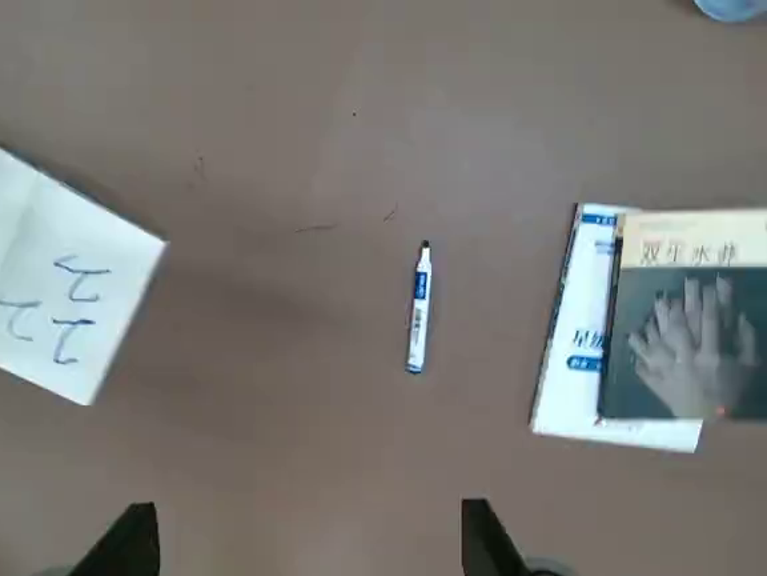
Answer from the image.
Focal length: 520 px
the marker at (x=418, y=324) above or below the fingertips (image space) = above
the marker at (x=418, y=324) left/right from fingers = 0.084 m right
